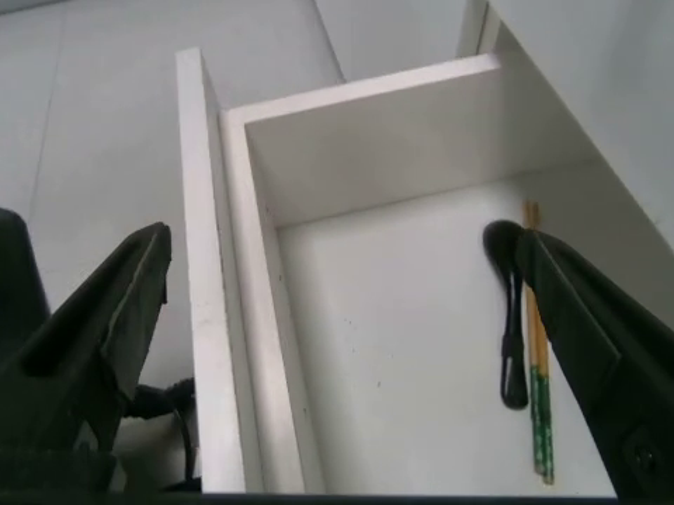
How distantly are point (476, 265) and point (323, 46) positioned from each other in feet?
3.081

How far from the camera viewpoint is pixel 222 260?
241mm

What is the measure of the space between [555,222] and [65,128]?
1.282 meters

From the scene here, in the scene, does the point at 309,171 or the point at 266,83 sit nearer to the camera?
the point at 309,171

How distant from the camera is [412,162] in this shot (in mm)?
399

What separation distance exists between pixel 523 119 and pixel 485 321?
0.171 m

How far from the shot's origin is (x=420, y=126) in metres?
0.366

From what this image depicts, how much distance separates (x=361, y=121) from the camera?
348 mm

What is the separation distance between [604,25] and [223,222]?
220 mm

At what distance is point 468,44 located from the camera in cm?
36.9

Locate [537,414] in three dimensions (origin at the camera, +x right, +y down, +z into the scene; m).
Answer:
(0.149, 0.121, 0.351)

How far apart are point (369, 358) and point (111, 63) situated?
1.355m

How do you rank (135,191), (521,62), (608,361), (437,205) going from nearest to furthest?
(608,361)
(521,62)
(437,205)
(135,191)

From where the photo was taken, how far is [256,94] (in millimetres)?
1116

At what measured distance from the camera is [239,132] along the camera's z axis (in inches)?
12.83

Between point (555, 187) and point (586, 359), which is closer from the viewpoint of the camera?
point (586, 359)

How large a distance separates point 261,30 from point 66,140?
24.11 inches

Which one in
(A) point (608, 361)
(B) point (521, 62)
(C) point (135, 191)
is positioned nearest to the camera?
(A) point (608, 361)

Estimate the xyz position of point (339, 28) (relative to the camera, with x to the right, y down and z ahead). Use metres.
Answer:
(0.003, -0.408, 0.838)

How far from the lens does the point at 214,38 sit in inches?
49.58

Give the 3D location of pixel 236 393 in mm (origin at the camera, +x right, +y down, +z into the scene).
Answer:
(-44, 62, 200)

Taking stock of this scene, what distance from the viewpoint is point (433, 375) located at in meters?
0.372

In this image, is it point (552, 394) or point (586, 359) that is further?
point (552, 394)
